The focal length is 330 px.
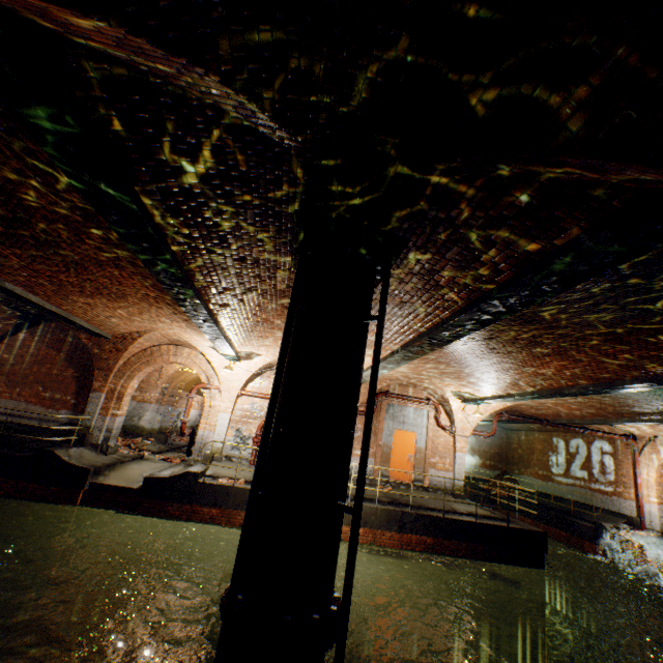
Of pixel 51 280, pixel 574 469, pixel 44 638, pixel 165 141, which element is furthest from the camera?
pixel 574 469

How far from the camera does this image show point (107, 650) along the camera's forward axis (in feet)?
30.6

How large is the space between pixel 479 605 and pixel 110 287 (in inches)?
598

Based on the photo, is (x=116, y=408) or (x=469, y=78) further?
(x=116, y=408)

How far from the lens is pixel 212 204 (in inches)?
155

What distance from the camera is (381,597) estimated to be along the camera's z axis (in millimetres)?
10992

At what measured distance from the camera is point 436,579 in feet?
37.3

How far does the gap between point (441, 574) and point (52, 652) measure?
38.3ft

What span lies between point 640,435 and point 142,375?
23543 mm

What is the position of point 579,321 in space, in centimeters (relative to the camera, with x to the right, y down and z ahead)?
(430, -17, 575)

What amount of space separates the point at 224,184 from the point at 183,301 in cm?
376

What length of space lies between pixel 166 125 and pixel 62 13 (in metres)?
1.10

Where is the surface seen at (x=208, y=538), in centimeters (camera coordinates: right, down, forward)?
(-397, 668, 1071)

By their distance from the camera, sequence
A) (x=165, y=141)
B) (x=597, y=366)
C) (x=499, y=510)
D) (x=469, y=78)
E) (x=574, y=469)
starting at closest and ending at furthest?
(x=469, y=78) → (x=165, y=141) → (x=597, y=366) → (x=574, y=469) → (x=499, y=510)

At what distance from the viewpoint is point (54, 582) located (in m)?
9.99

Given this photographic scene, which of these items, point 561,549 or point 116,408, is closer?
point 116,408

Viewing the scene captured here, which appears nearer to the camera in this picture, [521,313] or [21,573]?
[521,313]

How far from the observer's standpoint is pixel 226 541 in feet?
35.3

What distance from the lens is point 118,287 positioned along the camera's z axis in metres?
8.08

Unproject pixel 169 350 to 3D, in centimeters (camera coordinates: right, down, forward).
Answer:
(-688, 81, 1407)

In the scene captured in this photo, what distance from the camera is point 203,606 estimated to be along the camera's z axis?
33.5 feet

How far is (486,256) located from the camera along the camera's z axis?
155 inches

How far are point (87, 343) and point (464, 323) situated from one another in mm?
14052
